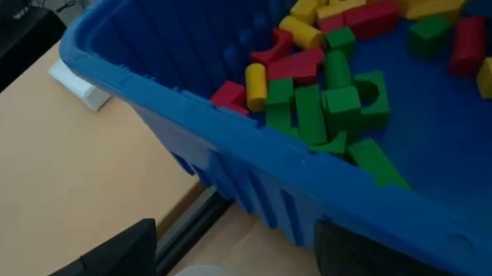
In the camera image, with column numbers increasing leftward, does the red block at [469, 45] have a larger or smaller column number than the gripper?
Smaller
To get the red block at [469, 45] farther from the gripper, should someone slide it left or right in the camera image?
Right
